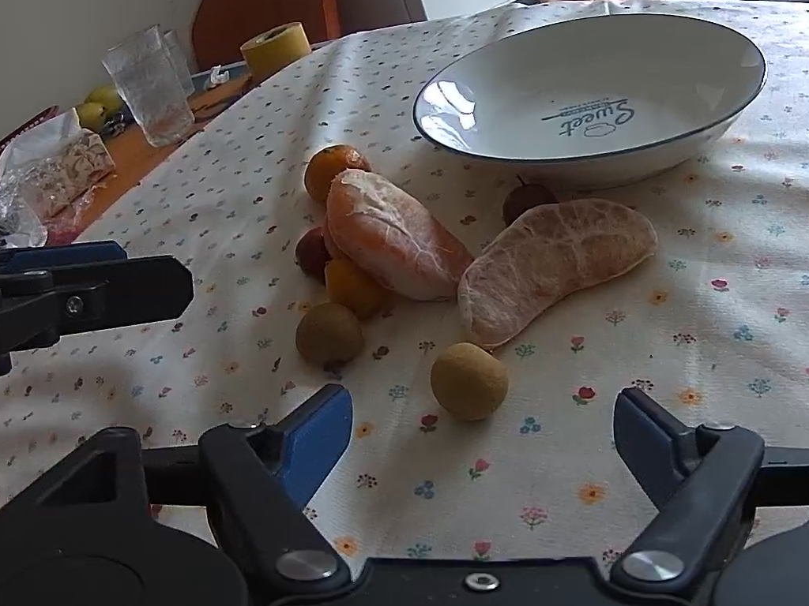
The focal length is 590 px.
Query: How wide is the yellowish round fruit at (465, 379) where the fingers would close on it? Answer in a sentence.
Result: In reality, the yellowish round fruit at (465, 379) is 2.7 cm wide.
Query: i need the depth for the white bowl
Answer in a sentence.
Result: The white bowl has a depth from the camera of 35.8 cm.
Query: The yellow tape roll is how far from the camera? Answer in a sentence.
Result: From the lens, the yellow tape roll is about 62.7 cm away.
